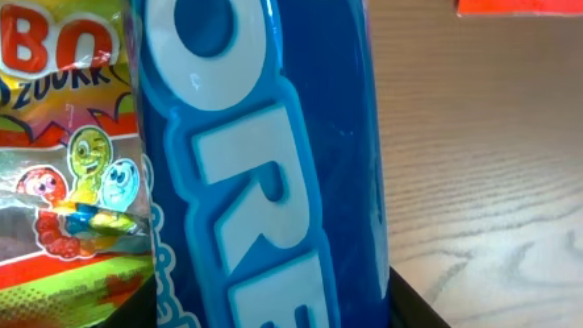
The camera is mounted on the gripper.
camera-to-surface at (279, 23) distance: 6.7 cm
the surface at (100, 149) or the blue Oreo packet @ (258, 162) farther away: the surface at (100, 149)
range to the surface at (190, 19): 6.7 cm
